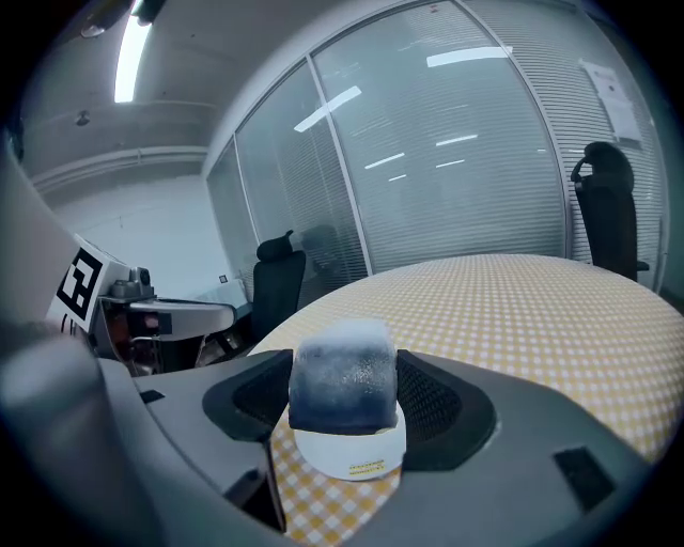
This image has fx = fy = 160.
1. Estimate the camera's range to the point at 304,389. Report lengths in cm. Format: JSON
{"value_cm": 8.0}
2. Locate the small dark blue block with one point. Format: JSON
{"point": [344, 374]}
3. How far does the point at 399,197 lie from the point of view of this shot? Report lengths in cm. Format: JSON
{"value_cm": 73.5}
